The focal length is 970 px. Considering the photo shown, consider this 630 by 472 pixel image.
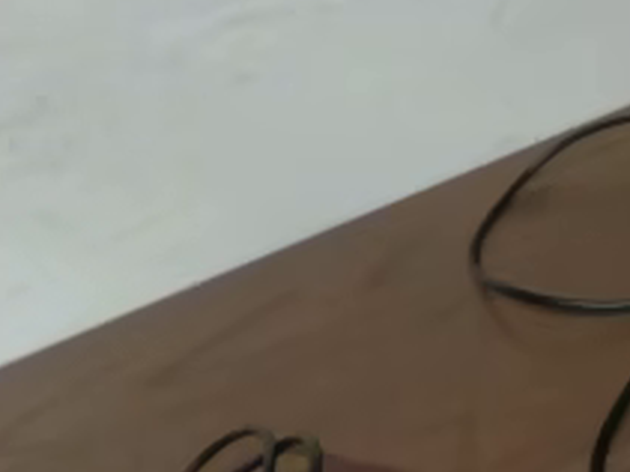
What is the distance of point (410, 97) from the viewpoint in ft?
1.97

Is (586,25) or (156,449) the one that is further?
(586,25)

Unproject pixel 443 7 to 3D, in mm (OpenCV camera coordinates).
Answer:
(77, -133, 582)

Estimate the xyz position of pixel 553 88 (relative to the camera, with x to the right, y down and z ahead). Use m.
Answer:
(0.148, -0.090, 0.601)

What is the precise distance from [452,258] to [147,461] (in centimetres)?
19.2

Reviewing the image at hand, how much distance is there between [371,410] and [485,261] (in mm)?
120

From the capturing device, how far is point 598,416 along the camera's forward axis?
14.27 inches

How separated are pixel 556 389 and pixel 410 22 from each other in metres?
0.27

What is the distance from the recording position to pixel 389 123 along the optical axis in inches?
23.88

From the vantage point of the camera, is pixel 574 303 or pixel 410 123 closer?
pixel 574 303

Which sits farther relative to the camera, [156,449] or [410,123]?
[410,123]

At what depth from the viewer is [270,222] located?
62.6cm

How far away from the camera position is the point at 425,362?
0.45 metres

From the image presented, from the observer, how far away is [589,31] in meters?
0.59

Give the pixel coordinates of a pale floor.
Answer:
[37, 82]

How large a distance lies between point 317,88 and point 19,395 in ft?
0.86

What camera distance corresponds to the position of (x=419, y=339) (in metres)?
0.47

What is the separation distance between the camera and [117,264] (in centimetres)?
63.2
